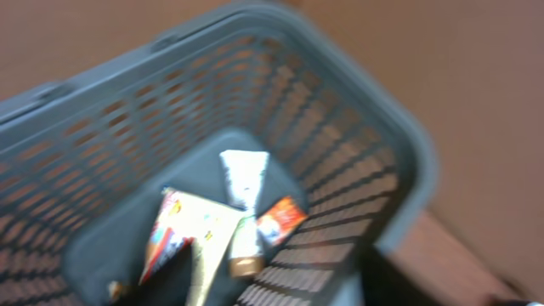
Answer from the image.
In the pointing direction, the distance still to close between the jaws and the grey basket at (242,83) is 359 mm.
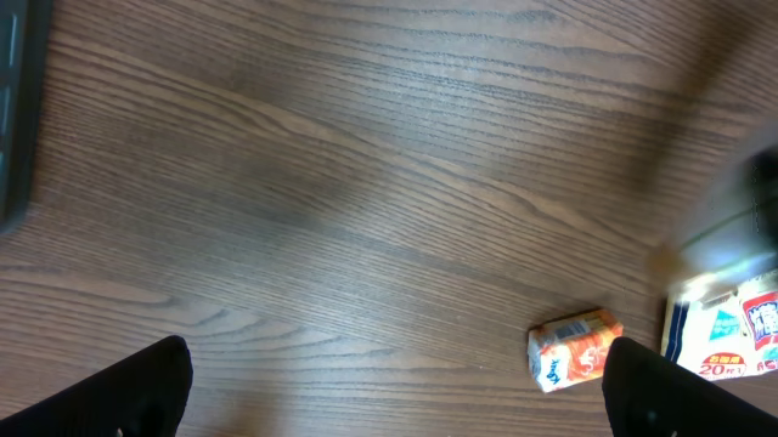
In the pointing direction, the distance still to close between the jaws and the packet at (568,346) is 173 mm.
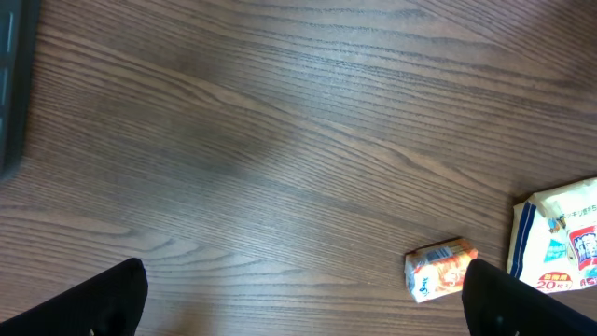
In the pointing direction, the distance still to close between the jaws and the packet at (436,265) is 174 mm.
